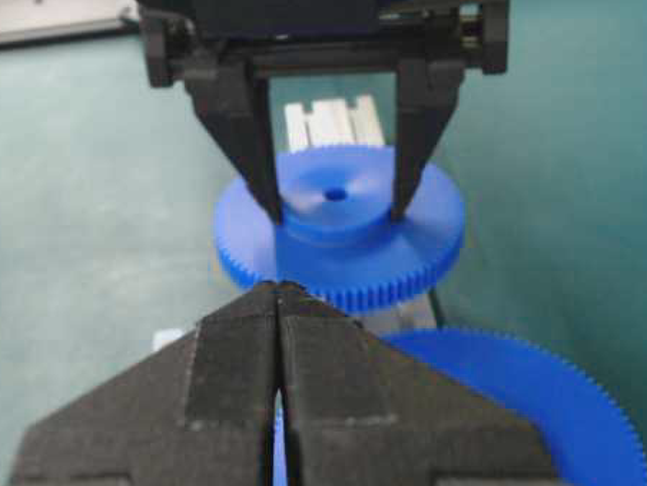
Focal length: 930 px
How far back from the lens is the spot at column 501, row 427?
95 mm.
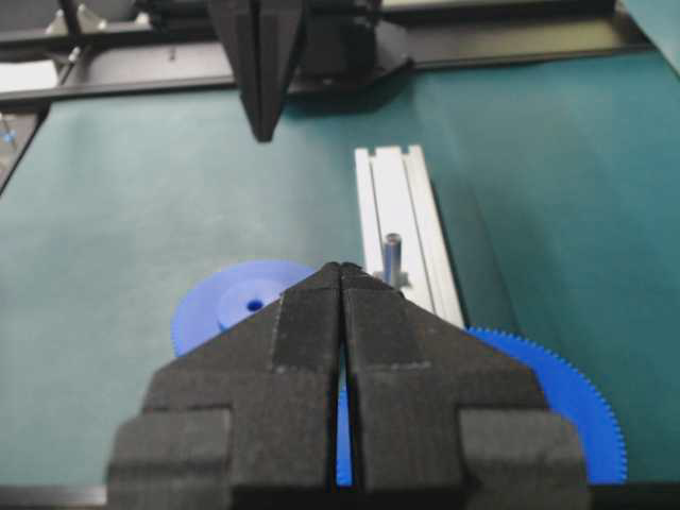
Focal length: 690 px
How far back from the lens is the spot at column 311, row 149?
715 mm.
